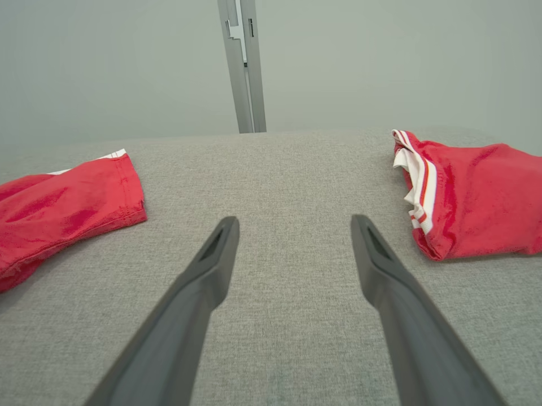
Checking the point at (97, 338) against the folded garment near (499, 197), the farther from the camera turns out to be the folded garment near (499, 197).
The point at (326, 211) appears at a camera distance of 0.260 m.
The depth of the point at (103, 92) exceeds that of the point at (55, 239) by 0.478 m.
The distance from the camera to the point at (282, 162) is 0.341 m.
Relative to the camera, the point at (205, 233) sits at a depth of 0.246 m.
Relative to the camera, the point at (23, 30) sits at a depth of 0.626 m.
